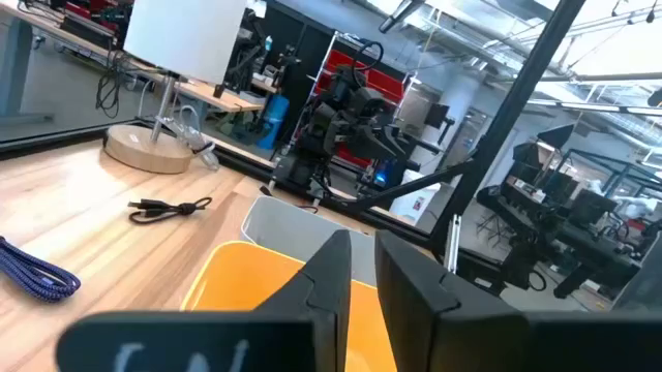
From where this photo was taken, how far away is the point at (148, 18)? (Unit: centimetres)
48.5 centimetres.
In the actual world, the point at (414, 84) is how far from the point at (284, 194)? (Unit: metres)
4.426 metres.
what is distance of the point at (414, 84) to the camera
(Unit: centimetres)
471.8 centimetres.
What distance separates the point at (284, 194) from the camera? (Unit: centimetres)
74.2 centimetres.
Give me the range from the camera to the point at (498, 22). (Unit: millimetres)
4222 millimetres.
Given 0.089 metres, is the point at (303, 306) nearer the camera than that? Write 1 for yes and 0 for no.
1
